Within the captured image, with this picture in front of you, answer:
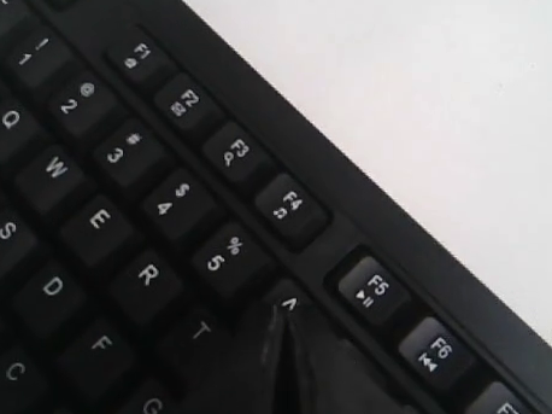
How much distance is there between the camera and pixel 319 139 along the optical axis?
14.9cm

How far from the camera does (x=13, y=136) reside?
0.155 m

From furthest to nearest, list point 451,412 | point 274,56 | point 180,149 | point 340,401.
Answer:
point 274,56 > point 180,149 > point 451,412 > point 340,401

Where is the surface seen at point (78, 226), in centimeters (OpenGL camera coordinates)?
(-4.9, -0.5, -14.7)

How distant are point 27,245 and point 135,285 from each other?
30 millimetres

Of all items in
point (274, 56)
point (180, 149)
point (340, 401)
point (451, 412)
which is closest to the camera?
point (340, 401)

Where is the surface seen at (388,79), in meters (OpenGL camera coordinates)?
(0.032, 0.036, -0.169)

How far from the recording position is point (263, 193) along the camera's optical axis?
14.4 centimetres

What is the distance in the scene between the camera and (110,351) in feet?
0.454

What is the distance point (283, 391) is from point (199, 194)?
0.059m

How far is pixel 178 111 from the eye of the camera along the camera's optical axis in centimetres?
15.1

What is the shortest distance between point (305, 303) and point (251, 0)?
0.095 meters

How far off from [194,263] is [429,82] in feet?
0.273

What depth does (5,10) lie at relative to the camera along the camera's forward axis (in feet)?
0.542

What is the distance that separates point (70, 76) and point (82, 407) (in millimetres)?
83

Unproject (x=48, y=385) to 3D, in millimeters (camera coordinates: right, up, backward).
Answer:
(-53, -41, -138)

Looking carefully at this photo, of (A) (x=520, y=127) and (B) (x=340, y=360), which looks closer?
(B) (x=340, y=360)

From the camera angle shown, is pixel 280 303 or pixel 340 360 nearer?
pixel 340 360

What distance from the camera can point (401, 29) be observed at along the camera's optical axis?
172mm

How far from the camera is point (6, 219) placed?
14.9 centimetres

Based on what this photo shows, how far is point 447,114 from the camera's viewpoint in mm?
165

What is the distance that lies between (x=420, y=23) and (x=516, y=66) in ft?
0.097
